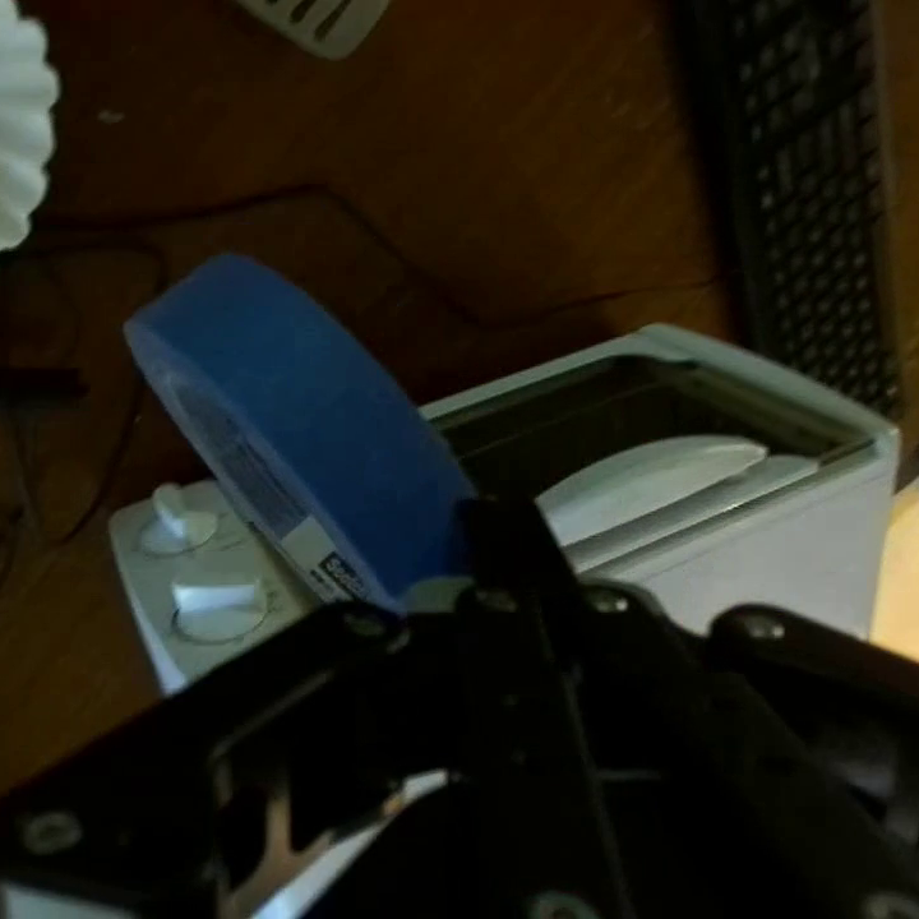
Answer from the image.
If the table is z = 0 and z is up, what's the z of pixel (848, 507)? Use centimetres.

about 20.3 centimetres

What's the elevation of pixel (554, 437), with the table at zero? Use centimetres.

about 7.4 centimetres

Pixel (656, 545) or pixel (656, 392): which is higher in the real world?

pixel (656, 545)

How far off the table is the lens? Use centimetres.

about 46.6 centimetres

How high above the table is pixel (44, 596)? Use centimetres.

about 0.0 centimetres

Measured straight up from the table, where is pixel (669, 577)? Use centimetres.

about 20.3 centimetres

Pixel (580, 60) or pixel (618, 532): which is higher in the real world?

pixel (618, 532)

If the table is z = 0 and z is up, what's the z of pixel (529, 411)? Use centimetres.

about 5.5 centimetres

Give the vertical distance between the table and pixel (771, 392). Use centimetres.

about 13.3 centimetres

